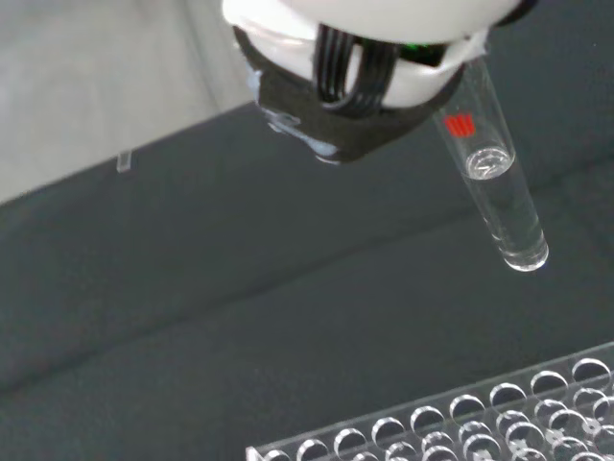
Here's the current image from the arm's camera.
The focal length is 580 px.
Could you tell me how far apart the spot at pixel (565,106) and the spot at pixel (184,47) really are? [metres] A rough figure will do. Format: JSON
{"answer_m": 0.71}
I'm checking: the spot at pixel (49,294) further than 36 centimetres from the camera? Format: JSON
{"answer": true}
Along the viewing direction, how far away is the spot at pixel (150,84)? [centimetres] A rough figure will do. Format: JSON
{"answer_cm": 102}
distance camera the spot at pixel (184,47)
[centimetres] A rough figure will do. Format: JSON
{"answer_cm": 107}
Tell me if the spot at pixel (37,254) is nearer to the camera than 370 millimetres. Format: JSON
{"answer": false}
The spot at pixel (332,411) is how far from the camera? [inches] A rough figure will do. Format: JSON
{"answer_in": 18}
